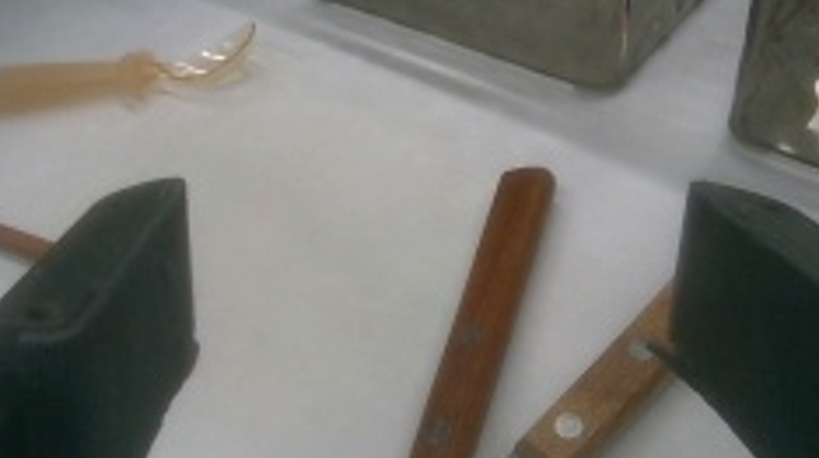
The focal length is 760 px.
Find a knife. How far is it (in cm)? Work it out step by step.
Location: (453, 414)
Opposite edges: (438, 374), (491, 391)
Apparent size = √((491 − 438)² + (391 − 374)²) = 56 px
Real size ≈ 1.3 cm
Distance = focal length × real size ÷ apparent size = 760 × 1.3 ÷ 56 = 17.6 cm
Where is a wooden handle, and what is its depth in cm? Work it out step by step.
Location: (593, 410)
Opposite edges: (593, 367), (638, 410)
Apparent size = √((638 − 593)² + (410 − 367)²) = 62 px
Real size ≈ 1.3 cm
Distance = focal length × real size ÷ apparent size = 760 × 1.3 ÷ 62 = 15.9 cm
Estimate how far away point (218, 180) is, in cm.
26.3
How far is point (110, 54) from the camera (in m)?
0.338
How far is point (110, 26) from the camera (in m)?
0.355
